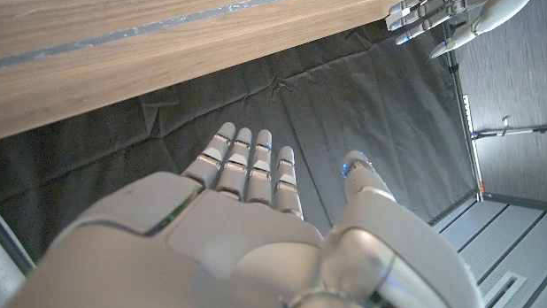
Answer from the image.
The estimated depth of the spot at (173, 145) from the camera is 582 mm.
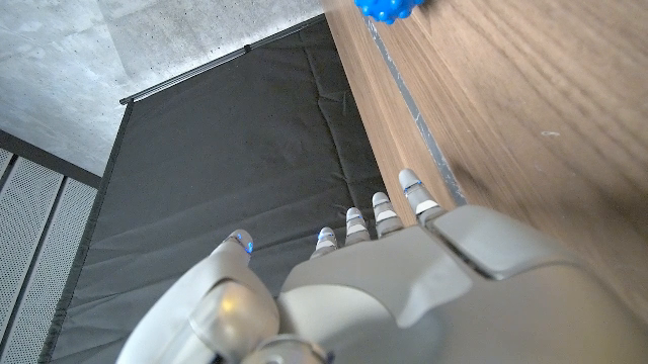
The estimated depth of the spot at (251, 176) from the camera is 641 mm.
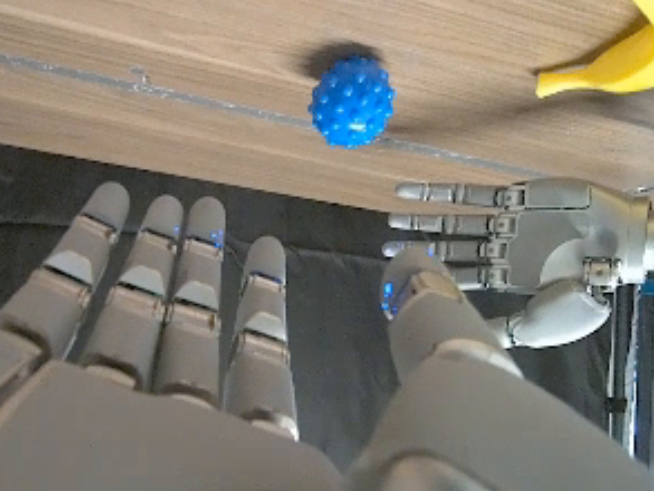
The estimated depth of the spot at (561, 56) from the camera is 407 mm.
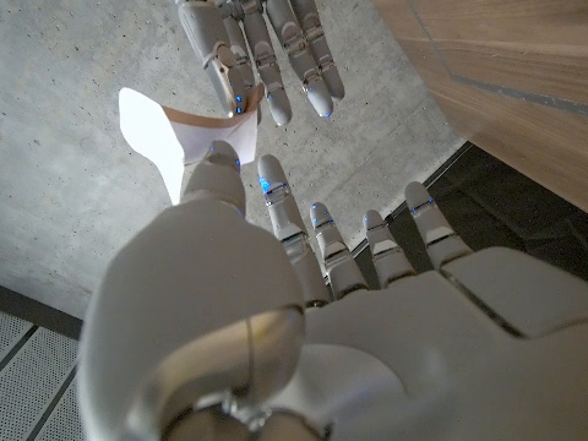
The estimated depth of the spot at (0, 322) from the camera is 1099 mm.
